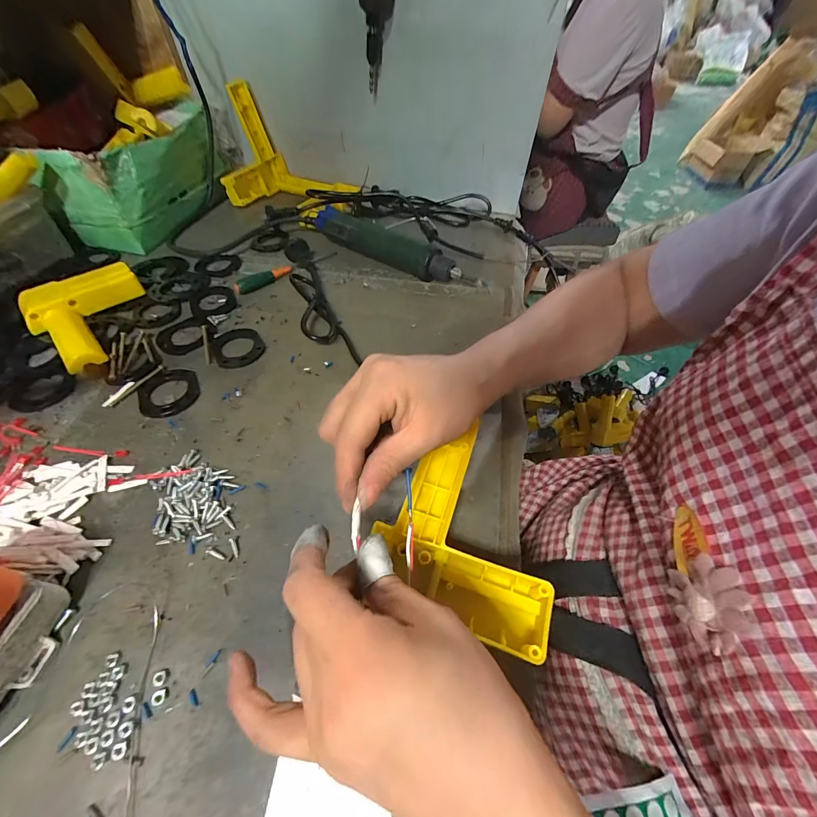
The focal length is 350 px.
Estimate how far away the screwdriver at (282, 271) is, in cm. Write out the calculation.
Edge pixels: (234, 290), (334, 252)
True size across the line of sight ≈ 14.1 cm
Size in pixels = √((334 − 234)² + (290 − 252)²) = 107 px
Depth = focal length × true size ÷ size in pixels = 350 × 14.1 ÷ 107 = 46.1 cm
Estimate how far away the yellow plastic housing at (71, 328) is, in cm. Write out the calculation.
Edge pixels: (27, 327), (144, 290)
True size across the line of sight ≈ 13.4 cm
Size in pixels = √((144 − 27)² + (327 − 290)²) = 123 px
Depth = focal length × true size ÷ size in pixels = 350 × 13.4 ÷ 123 = 38.1 cm
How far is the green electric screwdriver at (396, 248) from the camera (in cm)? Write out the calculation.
Edge pixels: (316, 215), (462, 277)
True size across the line of sight ≈ 21.6 cm
Size in pixels = √((462 − 316)² + (277 − 215)²) = 159 px
Depth = focal length × true size ÷ size in pixels = 350 × 21.6 ÷ 159 = 47.5 cm
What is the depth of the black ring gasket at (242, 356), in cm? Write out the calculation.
Edge pixels: (209, 348), (266, 348)
True size across the line of sight ≈ 6.1 cm
Size in pixels = 266 − 209 = 57 px
Depth = focal length × true size ÷ size in pixels = 350 × 6.1 ÷ 57 = 37.5 cm
